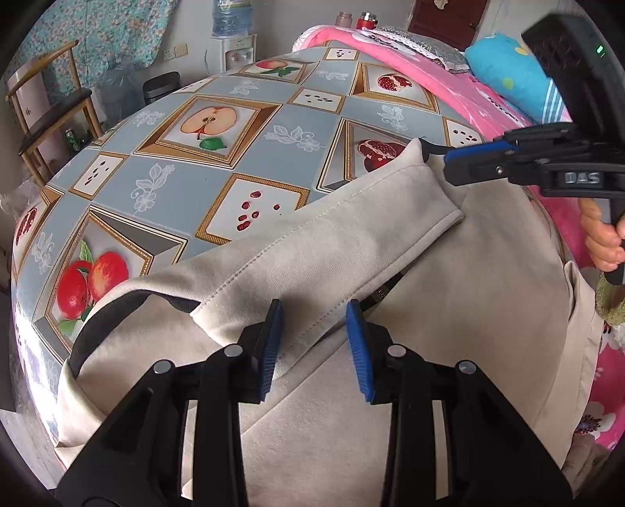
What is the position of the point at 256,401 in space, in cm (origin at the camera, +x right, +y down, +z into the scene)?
(-1.8, 4.8, 6.3)

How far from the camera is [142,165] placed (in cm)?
18.2

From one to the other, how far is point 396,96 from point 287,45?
183.9 cm

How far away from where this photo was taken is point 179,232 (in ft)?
0.50

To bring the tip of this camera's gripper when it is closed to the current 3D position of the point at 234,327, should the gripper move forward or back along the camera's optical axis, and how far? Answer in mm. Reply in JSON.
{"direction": "back", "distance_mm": 23}

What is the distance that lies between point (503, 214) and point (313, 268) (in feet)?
0.65

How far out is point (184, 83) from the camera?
3.862ft

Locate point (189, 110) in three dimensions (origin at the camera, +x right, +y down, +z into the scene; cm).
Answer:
(-15.9, -17.5, 23.6)

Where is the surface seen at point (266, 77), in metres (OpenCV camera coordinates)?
(-0.075, -0.268, 0.301)

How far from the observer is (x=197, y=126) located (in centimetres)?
21.8

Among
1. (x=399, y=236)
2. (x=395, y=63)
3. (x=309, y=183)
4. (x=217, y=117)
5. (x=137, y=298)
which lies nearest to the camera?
(x=137, y=298)

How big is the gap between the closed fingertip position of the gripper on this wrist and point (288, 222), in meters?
0.05

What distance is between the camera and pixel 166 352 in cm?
10.3

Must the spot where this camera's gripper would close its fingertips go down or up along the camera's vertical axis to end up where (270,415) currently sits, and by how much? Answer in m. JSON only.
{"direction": "down", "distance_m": 0.044}

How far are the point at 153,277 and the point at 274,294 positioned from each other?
6.3cm

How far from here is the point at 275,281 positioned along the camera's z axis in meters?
0.12

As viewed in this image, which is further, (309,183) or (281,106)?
(281,106)

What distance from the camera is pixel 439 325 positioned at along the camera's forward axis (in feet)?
0.41

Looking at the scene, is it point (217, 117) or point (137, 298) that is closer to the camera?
point (137, 298)

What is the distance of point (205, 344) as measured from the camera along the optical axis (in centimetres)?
11.0

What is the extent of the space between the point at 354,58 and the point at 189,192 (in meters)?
0.40

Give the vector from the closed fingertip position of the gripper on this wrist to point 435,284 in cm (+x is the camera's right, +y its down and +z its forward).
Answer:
(7.5, -1.2, 0.4)

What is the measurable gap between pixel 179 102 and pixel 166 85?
1116 millimetres

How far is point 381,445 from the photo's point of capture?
91 millimetres

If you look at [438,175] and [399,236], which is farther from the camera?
[438,175]

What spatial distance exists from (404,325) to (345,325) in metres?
0.03

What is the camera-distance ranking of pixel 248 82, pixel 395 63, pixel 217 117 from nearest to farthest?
pixel 217 117
pixel 248 82
pixel 395 63
